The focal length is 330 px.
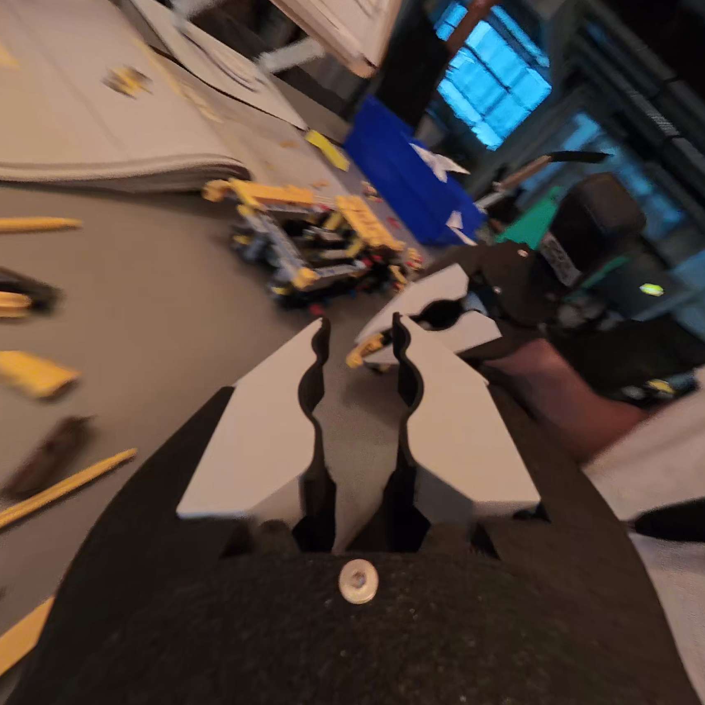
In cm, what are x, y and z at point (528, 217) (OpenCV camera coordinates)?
(75.6, -57.8, 138.2)

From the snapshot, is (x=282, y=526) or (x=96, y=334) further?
(x=96, y=334)

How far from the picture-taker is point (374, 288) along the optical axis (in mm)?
375

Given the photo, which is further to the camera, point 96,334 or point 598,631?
point 96,334

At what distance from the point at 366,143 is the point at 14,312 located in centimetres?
65.1

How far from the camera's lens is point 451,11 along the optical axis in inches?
186.21

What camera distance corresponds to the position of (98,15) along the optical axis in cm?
26.8

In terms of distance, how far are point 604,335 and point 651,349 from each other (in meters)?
0.21

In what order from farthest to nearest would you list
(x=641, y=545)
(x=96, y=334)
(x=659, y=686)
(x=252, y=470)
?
(x=641, y=545), (x=96, y=334), (x=252, y=470), (x=659, y=686)

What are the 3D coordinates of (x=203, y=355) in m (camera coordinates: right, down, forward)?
(-0.085, 0.002, 0.197)

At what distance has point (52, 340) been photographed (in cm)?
15.3

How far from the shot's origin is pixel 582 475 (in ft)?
0.22

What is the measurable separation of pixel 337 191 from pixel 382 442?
40.8cm

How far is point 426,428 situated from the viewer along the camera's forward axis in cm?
8.0

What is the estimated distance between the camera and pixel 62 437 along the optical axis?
0.14 m

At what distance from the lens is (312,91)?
392.8 centimetres

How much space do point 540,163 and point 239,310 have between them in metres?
1.69

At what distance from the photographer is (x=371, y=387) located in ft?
0.92

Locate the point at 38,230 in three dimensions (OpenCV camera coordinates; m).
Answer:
(-0.161, -0.063, 0.178)

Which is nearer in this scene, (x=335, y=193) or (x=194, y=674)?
(x=194, y=674)

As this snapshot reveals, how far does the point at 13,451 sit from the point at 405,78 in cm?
169.9

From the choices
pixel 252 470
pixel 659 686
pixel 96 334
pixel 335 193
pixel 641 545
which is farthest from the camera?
pixel 335 193

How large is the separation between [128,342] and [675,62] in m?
6.20
